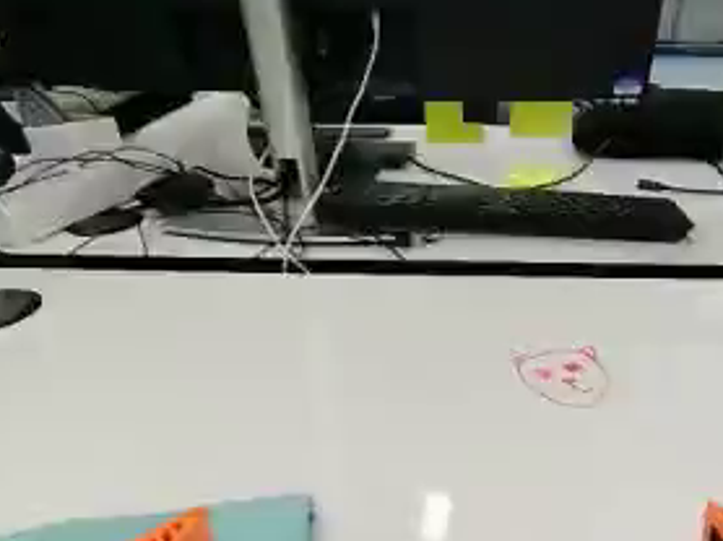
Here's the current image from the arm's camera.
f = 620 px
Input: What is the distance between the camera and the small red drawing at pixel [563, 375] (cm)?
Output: ~48.8 centimetres
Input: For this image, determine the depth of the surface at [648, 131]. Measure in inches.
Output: ~38.4 inches
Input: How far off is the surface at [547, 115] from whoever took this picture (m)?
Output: ~0.804 metres
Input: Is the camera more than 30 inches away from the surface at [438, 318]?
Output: no
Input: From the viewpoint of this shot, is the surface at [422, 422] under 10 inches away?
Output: no
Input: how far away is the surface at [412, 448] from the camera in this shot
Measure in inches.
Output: ~16.6 inches
